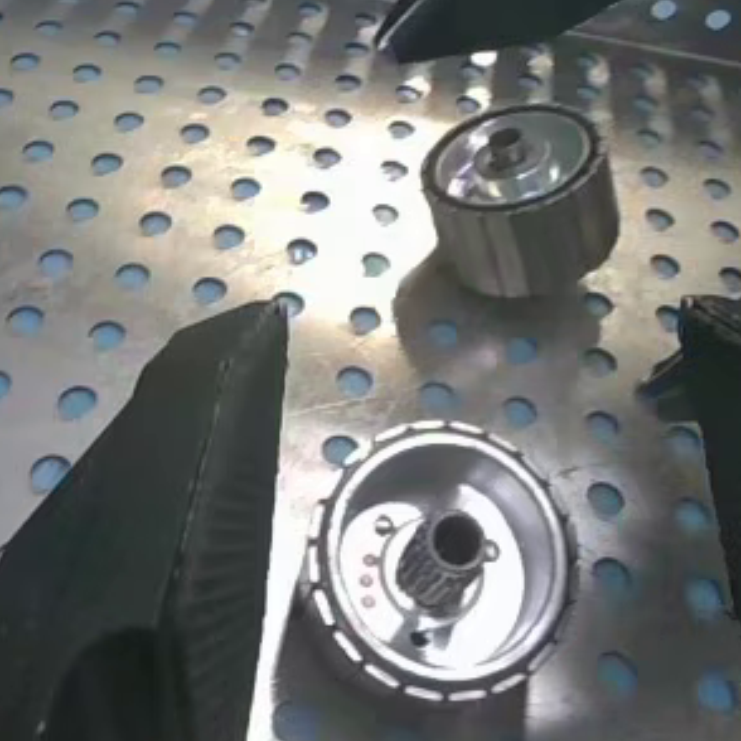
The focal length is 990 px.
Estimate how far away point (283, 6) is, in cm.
25.7
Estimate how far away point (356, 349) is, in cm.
17.9
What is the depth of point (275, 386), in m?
0.101
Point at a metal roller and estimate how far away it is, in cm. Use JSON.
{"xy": [517, 185], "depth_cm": 17.9}
